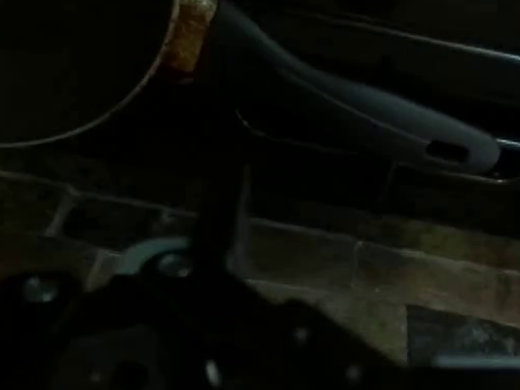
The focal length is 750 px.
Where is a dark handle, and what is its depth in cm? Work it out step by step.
Position in the image: (375, 119)
Edge pixels: (204, 37), (471, 172)
Span in pixels = sqrt((471 - 204)^2 + (172 - 37)^2) = 299 px
Physical span ≈ 13.4 cm
Depth = focal length * physical span / span in pixels = 750 * 13.4 / 299 = 33.6 cm
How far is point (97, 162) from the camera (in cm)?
50.7
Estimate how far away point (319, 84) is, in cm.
32.4
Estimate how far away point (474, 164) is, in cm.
33.9
